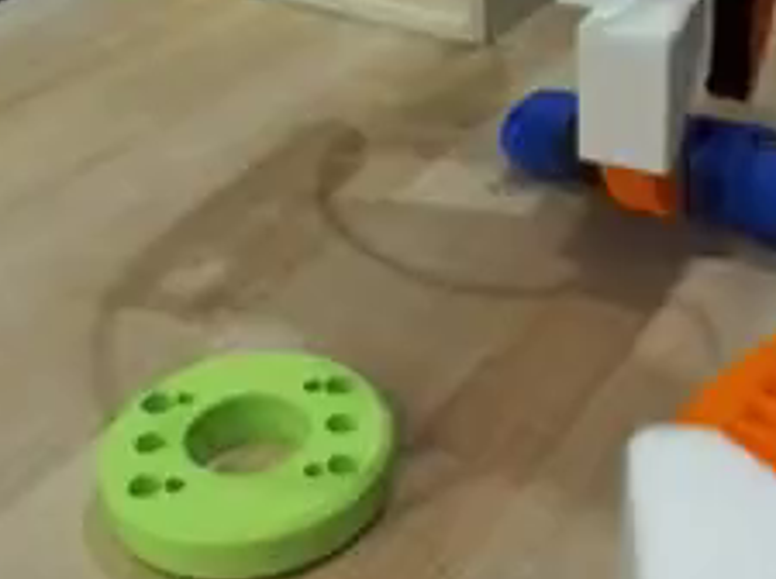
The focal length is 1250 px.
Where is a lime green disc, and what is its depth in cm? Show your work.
Position in the image: (246, 449)
Opposite edges: (98, 468), (391, 468)
Span in pixels = 391 - 98 = 293 px
Actual span: about 8.7 cm
Distance = focal length * actual span / span in pixels = 1250 * 8.7 / 293 = 37.1 cm
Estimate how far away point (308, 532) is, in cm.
36.1
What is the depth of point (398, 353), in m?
0.456
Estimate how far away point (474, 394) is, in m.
0.437
